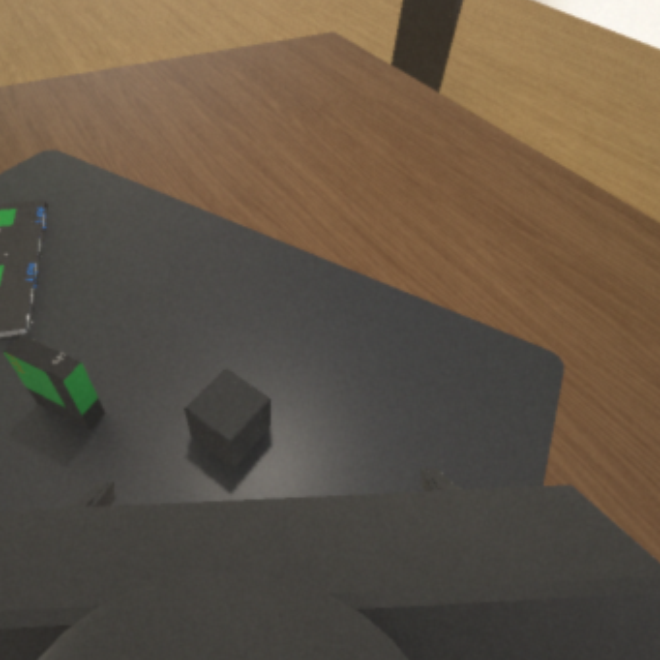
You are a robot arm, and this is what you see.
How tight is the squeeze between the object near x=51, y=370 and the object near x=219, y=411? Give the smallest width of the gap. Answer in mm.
64 millimetres
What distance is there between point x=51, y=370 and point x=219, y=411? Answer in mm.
104 millimetres
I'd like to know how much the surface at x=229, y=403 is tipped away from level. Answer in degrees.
0 deg
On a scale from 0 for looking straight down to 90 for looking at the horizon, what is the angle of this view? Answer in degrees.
39 deg
